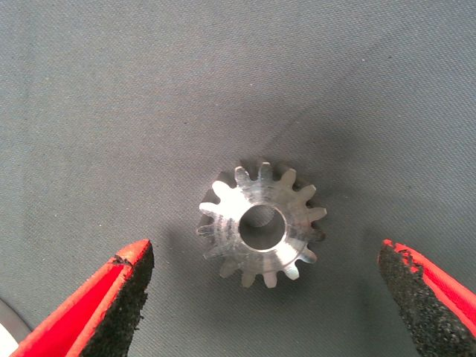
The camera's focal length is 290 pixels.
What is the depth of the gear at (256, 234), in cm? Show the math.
Actual size ≈ 4.2 cm
Edge pixels: (246, 286), (271, 169)
Apparent size = √((271 - 246)² + (286 - 169)²) = 120 px
Distance from the camera = focal length × actual size / apparent size = 290 × 4.2 / 120 = 10.2 cm
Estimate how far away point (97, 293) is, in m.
0.07
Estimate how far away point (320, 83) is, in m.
0.11
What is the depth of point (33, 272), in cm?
11.7
